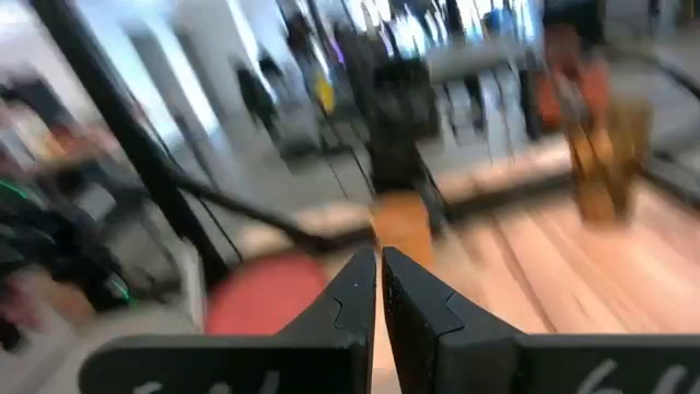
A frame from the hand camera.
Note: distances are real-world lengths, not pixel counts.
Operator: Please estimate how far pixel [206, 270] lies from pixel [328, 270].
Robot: 8.9 inches
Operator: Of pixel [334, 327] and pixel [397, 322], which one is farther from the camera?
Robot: pixel [397, 322]
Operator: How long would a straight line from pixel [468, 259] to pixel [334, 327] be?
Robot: 19.3 inches
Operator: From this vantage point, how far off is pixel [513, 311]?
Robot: 16.5 inches
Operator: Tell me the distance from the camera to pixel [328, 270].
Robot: 23.4 inches
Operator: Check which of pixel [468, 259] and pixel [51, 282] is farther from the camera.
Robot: pixel [51, 282]
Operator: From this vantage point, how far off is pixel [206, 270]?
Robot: 25.0 inches
